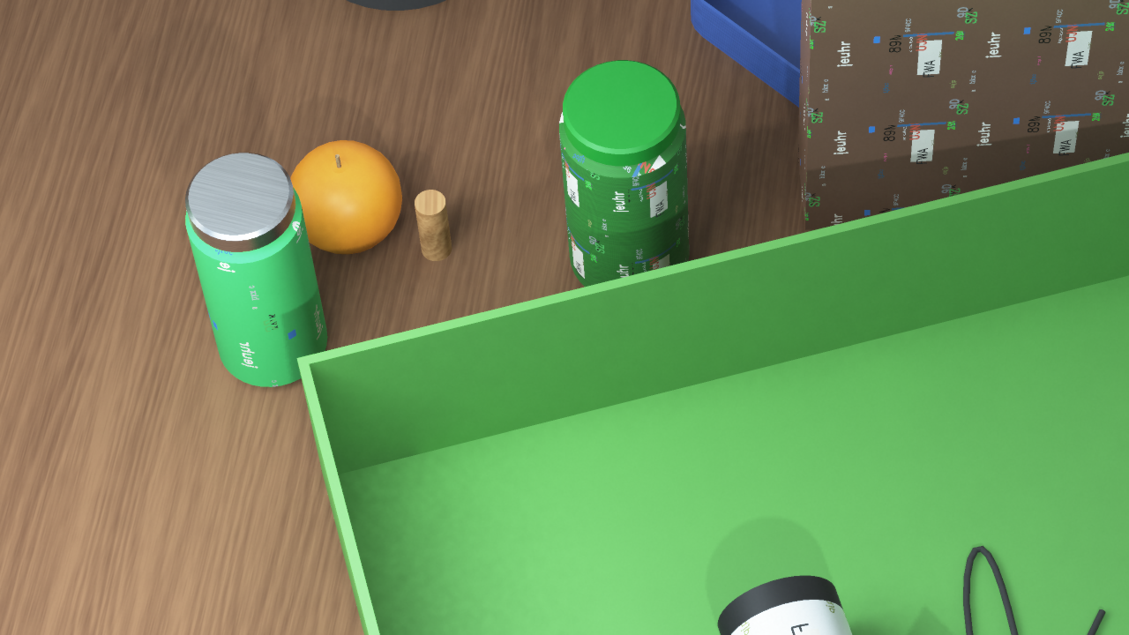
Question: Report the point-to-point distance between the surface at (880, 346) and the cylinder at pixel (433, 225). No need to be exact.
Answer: 0.3m.

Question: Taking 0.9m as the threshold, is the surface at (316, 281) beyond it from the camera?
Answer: Yes.

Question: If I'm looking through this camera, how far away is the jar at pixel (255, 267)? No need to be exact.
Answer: 1.7m.

